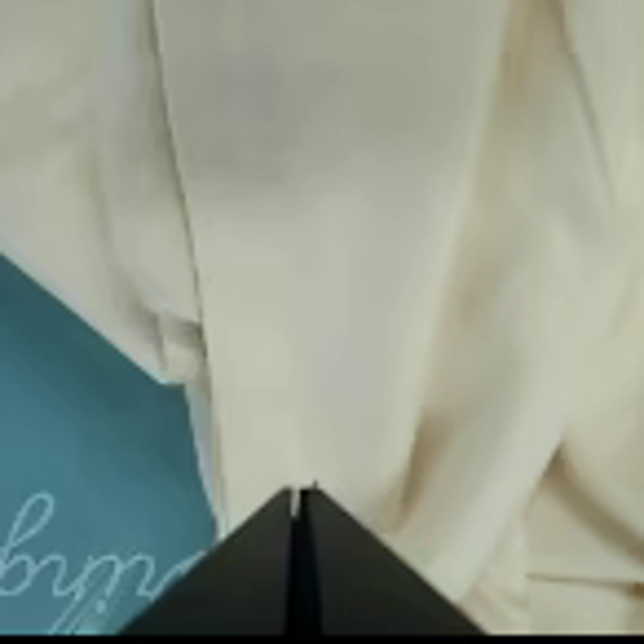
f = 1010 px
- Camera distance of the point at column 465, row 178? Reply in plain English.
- Seen from the camera, the point at column 465, row 178 lies at a depth of 28.2 cm.
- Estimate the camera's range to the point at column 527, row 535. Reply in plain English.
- From where the picture was taken, the point at column 527, row 535 is about 31.5 cm away.
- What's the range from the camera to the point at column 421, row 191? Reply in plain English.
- Seen from the camera, the point at column 421, row 191 lies at a depth of 28.3 cm.
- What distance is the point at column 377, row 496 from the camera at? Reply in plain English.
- From the lens, the point at column 377, row 496 is about 31.1 cm away.
